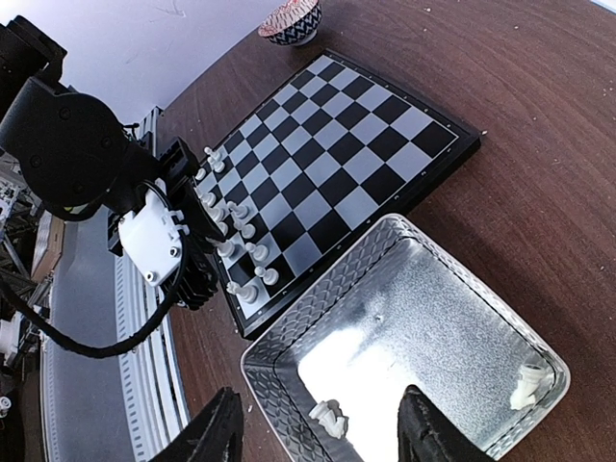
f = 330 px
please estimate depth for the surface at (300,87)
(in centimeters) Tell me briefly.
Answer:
Looks like 40.8 cm.
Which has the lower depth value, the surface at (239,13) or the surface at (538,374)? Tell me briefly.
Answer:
The nearer one is the surface at (538,374).
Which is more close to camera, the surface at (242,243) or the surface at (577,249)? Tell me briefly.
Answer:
It looks like the surface at (577,249) is nearer.
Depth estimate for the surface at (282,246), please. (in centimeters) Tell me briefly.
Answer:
Close to 30.9 cm.
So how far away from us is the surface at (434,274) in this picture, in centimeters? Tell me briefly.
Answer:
Approximately 23.8 cm.
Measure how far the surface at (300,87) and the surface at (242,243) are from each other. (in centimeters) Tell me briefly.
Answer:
Best guess: 22.2 cm.
